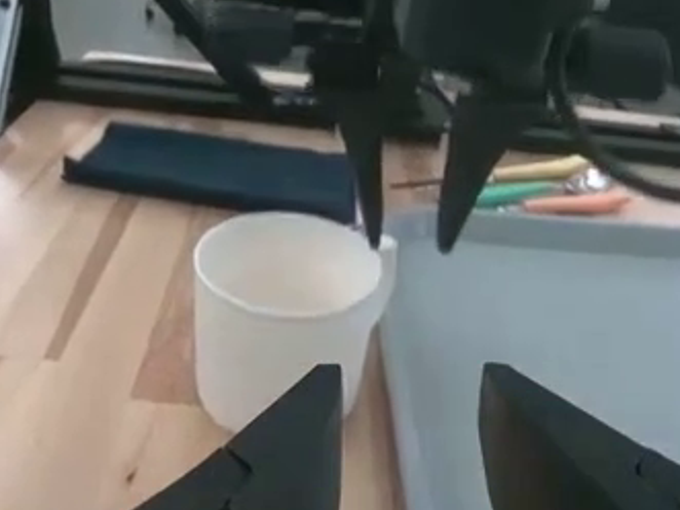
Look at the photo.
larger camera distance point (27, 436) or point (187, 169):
point (187, 169)
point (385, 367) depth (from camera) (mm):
365
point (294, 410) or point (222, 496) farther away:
point (294, 410)
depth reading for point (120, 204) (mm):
509
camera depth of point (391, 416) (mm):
350
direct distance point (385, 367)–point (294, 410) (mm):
285
